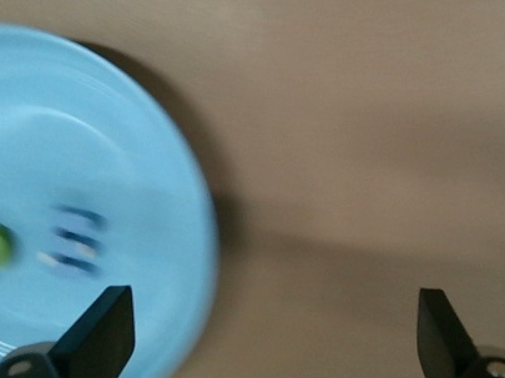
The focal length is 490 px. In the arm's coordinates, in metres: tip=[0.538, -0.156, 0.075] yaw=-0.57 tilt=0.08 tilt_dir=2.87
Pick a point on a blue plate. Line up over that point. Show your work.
Blue plate: at (31, 139)
Going straight down, the gripper lands at: (297, 237)
Error right in the picture ~ -0.136 m
Error up in the picture ~ 0.052 m
Picture right, in the arm's axes = (cos(yaw), sin(yaw)) = (cos(-0.57), sin(-0.57)) = (0.842, -0.540)
Picture up, in the arm's axes = (-sin(yaw), cos(yaw)) = (0.540, 0.842)
Move = error right * picture right + error up * picture up = -0.136 * (0.842, -0.540) + 0.052 * (0.540, 0.842) = (-0.086, 0.117) m
New position = tip + move = (0.538, -0.156) + (-0.086, 0.117) = (0.452, -0.039) m
Distance to move = sqrt((-0.086)**2 + 0.117**2) = 0.145 m
Lined up already (within 0.02 m)? 0.145 >= 0.02, so no
